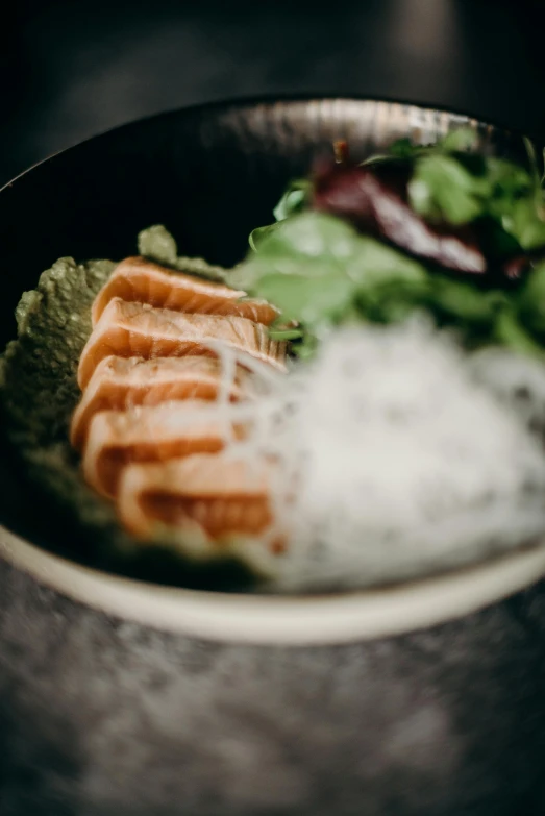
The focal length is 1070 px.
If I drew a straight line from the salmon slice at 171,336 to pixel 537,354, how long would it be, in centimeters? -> 11.0 centimeters
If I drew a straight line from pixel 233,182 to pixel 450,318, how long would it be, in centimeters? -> 11.0 centimeters
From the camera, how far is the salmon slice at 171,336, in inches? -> 13.0 inches
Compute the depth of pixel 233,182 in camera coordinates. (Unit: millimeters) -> 369 millimeters
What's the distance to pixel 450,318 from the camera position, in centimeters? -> 29.5 centimeters
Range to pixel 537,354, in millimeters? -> 288 millimeters
